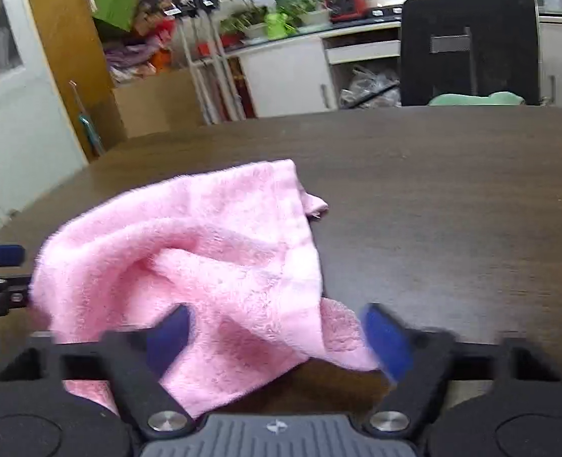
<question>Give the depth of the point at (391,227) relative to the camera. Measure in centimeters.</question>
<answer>around 24.9 centimeters</answer>
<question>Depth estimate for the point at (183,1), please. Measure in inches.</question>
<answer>around 51.7 inches</answer>
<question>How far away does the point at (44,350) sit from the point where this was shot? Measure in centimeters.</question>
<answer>around 7.4 centimeters</answer>
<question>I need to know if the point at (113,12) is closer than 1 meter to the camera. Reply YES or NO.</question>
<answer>NO</answer>
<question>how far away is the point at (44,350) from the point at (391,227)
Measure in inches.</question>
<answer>around 8.7 inches</answer>
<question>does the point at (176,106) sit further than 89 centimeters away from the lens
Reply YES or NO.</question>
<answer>YES</answer>
